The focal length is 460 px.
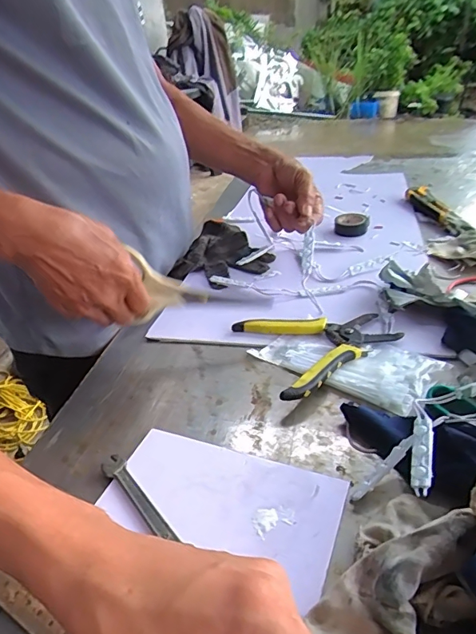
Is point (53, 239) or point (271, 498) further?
point (53, 239)

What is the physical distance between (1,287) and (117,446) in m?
0.250

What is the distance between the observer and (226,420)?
406 mm

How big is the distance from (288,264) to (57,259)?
1.166 feet

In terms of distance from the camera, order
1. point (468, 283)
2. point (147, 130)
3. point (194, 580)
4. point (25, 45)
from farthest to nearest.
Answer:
point (468, 283)
point (147, 130)
point (25, 45)
point (194, 580)

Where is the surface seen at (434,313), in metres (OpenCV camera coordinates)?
(0.213, -0.004, 0.506)

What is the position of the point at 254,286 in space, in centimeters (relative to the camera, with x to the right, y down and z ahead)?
(2.1, -3.9, 59.3)

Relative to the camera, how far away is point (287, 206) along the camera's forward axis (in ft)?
2.023

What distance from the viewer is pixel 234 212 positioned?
80.6 centimetres

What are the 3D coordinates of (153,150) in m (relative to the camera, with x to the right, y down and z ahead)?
(-0.093, -0.184, 0.515)

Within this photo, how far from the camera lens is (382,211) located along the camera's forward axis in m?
0.820

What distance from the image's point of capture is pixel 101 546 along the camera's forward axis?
0.633 ft

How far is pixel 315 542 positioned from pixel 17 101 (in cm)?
46.4

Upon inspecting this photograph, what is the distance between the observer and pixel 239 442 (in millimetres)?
382

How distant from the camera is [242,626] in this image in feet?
0.539

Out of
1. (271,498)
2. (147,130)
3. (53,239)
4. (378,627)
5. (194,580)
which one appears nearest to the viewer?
(194,580)

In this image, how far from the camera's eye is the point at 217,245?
0.691 meters

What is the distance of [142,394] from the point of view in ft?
1.447

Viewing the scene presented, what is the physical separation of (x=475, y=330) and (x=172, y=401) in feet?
0.985

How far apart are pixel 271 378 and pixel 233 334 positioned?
84mm

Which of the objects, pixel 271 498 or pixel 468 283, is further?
pixel 468 283

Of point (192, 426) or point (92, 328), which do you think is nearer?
point (192, 426)

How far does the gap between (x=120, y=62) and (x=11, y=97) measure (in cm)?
11.8
